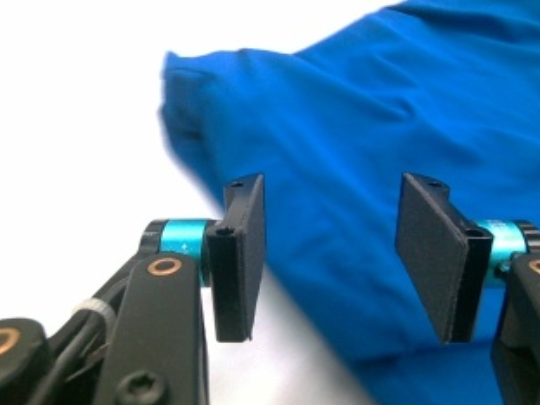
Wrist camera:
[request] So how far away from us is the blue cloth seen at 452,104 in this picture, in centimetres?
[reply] 20.5 centimetres
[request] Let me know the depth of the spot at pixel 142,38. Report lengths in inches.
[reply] 9.1 inches
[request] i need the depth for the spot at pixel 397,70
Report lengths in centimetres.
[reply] 21.6 centimetres
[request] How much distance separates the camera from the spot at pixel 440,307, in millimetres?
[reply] 82 millimetres
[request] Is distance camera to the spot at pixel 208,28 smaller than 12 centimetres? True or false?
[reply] False
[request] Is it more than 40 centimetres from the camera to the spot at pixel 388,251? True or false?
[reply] False
